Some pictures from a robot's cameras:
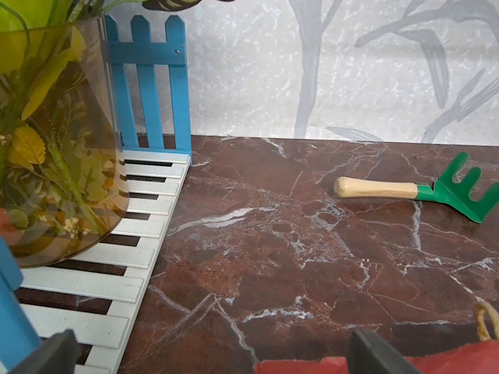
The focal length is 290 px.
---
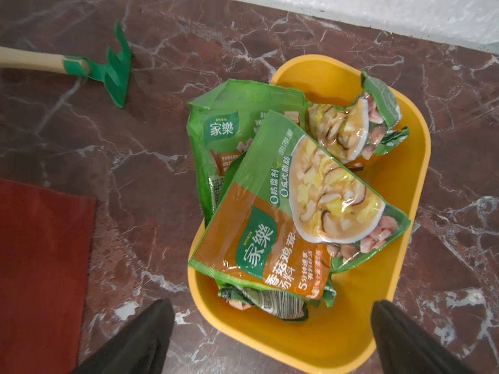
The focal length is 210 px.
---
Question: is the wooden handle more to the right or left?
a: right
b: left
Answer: b

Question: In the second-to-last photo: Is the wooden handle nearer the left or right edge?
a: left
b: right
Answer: b

